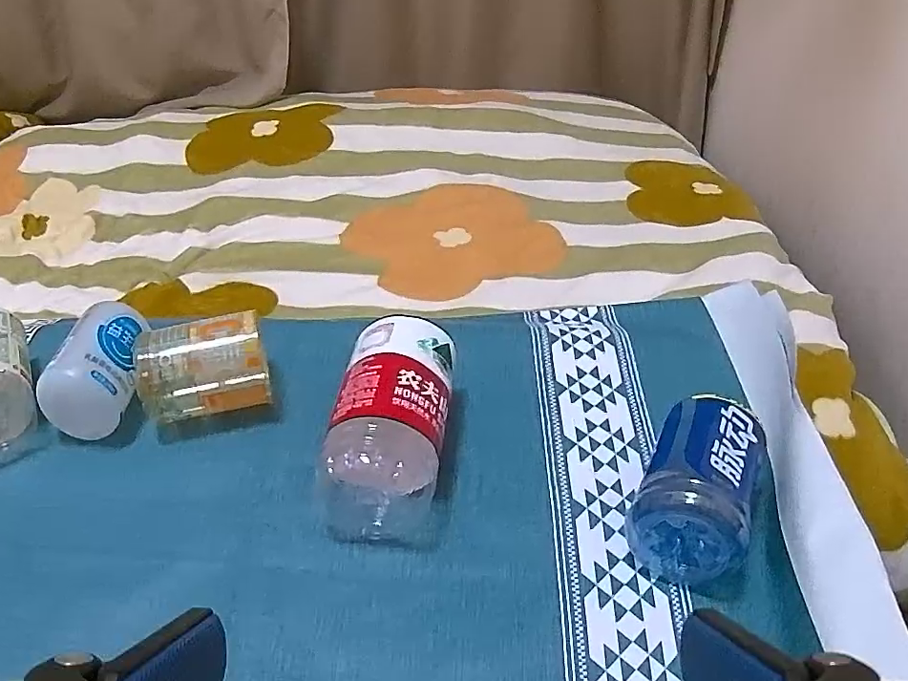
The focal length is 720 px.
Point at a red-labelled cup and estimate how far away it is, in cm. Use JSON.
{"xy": [391, 429], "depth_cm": 35.6}
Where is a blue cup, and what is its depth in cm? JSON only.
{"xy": [702, 472], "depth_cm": 33.1}
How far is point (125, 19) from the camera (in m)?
1.179
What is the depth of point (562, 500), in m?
0.397
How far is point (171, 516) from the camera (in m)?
0.385
